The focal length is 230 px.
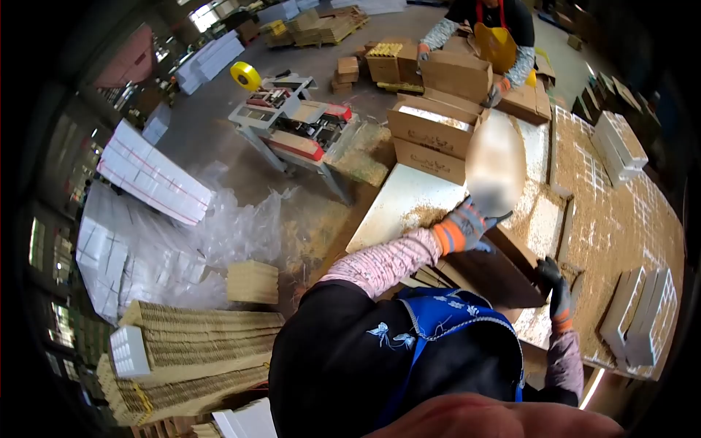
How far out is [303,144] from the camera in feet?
3.71

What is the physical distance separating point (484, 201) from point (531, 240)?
0.26m

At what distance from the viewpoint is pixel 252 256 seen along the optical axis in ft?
5.53

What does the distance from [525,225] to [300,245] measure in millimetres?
1483

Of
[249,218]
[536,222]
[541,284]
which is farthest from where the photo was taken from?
[249,218]

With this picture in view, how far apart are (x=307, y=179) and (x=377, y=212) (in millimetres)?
1211

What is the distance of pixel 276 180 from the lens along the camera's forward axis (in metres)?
1.95

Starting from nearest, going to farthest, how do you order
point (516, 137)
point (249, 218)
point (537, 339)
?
point (537, 339), point (516, 137), point (249, 218)

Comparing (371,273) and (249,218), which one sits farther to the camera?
(249,218)

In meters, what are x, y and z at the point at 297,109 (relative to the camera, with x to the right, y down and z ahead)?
(-0.337, -0.572, 1.070)

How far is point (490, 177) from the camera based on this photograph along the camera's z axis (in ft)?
2.71

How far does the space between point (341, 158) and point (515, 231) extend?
2.842 ft

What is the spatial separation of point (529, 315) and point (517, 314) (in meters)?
0.16

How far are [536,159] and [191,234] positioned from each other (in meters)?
2.75

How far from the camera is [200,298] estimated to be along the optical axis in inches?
53.41

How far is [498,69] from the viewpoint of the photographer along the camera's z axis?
0.81 meters

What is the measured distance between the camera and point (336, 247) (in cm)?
159.2

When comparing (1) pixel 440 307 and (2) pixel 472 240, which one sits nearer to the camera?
(1) pixel 440 307

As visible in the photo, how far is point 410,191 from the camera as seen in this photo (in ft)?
2.86

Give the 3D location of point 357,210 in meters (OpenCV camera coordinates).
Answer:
(-0.020, -0.040, 1.625)

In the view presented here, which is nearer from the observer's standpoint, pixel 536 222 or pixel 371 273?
pixel 371 273

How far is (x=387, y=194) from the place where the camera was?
0.89 m

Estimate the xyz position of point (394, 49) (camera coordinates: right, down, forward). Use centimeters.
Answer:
(32.9, -161.2, 171.4)
